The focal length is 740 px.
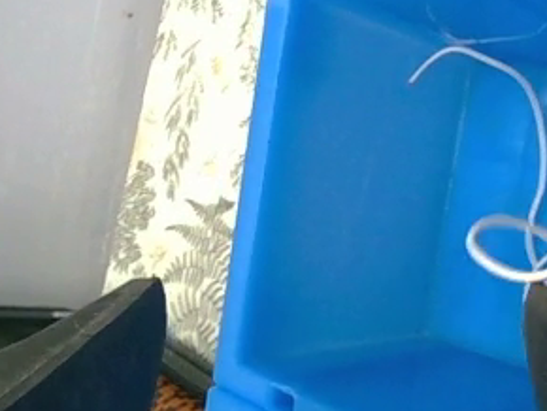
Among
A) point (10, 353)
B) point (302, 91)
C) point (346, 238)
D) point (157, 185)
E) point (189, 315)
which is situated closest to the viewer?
point (10, 353)

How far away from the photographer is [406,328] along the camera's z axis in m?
0.322

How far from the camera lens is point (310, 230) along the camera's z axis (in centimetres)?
27.4

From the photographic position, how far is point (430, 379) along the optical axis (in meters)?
0.269

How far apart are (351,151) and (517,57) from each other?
0.261ft

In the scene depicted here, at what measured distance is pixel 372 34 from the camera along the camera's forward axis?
0.904 feet

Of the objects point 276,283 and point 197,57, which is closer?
point 276,283

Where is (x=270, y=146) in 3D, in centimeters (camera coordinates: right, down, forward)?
(0.0, -2.0, 25.7)

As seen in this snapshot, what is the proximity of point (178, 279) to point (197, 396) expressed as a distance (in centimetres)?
9.0

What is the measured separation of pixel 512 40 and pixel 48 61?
1.083 ft

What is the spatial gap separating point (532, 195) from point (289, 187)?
107 mm

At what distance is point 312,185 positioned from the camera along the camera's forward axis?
27.1 cm

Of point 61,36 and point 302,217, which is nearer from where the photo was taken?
point 302,217

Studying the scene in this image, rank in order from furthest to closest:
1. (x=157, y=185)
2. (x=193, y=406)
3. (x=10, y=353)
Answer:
(x=157, y=185) → (x=193, y=406) → (x=10, y=353)

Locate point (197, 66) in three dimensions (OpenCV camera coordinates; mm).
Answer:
(-47, -88, 479)

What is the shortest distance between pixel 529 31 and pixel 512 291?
11.2cm

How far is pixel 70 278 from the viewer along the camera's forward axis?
54.5 centimetres

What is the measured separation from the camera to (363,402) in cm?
23.7

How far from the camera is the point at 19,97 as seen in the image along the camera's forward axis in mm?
491

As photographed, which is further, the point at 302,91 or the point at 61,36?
the point at 61,36

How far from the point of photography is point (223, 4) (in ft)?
1.521

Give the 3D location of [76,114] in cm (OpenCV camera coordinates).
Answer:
(-13.2, -6.2, 51.7)

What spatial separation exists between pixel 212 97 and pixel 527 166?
22.5 cm
